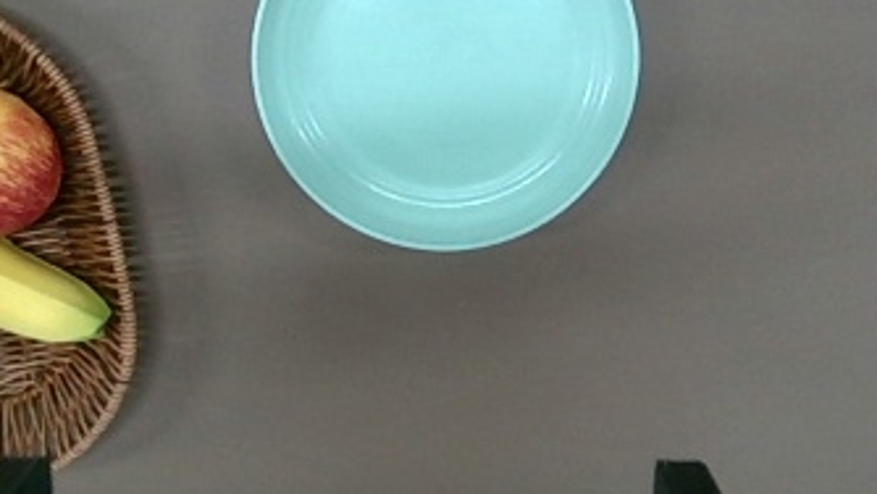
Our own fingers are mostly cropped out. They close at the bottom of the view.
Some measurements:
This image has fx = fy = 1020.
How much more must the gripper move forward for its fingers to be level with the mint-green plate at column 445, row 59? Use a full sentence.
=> Counting only the direction the gripper points, the mint-green plate at column 445, row 59 is ahead of the jaw tips by 38 cm.
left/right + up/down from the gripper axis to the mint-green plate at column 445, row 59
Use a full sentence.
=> You point straight at the mint-green plate at column 445, row 59 after moving 2 cm to the right and 5 cm up.
